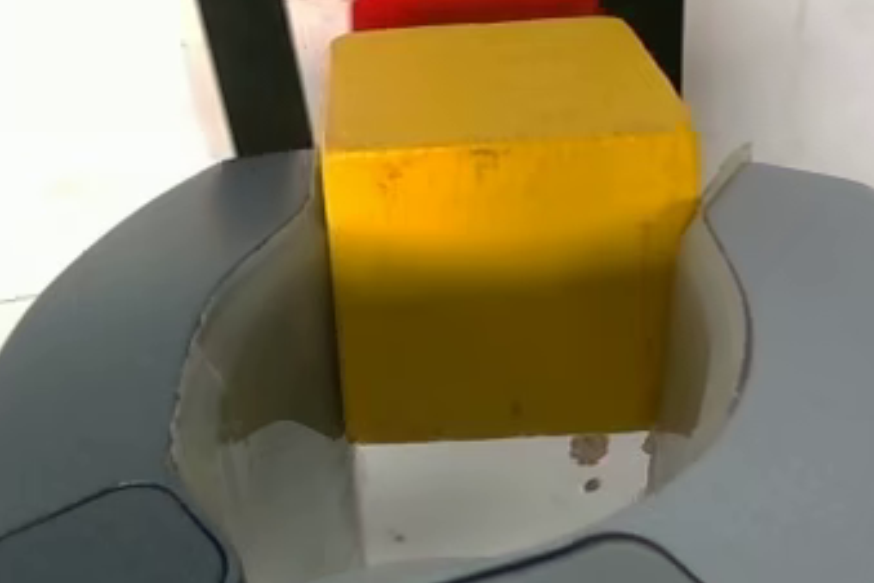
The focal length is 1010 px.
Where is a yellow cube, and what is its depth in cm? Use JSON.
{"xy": [509, 163], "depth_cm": 10.2}
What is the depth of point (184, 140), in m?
0.222
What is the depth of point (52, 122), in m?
0.220
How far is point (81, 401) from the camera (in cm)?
8.4
